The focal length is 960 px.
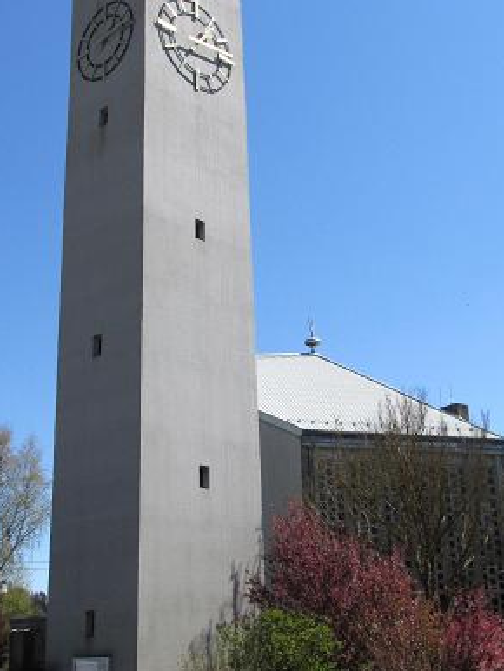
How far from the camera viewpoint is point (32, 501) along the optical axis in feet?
180

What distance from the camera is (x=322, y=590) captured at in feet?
74.8

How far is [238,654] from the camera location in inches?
947

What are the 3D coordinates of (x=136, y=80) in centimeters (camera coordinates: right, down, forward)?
(-352, -775, 2903)

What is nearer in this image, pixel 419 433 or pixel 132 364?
pixel 132 364

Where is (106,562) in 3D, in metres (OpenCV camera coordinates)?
(-3.73, 5.82, 24.89)

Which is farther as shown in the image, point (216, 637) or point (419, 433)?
point (419, 433)

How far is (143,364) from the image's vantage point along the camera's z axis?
25.9 m

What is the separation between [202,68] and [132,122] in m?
3.99

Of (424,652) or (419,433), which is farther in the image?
(419,433)

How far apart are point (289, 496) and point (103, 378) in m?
10.6

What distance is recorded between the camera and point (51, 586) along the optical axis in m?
26.2

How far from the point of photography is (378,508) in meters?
31.7

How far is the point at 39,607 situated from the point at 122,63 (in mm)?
42969

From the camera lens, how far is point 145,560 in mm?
24311

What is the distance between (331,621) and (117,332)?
385 inches

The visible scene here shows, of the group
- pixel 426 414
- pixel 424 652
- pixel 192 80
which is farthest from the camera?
pixel 426 414

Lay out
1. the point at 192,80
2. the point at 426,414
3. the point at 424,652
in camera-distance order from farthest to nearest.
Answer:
the point at 426,414 > the point at 192,80 > the point at 424,652

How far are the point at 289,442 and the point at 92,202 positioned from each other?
1226 cm

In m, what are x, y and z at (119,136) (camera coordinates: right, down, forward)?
(-4.04, -6.05, 29.00)

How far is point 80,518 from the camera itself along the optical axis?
1021 inches

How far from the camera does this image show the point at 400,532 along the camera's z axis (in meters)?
30.9

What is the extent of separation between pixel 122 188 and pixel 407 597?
1465cm
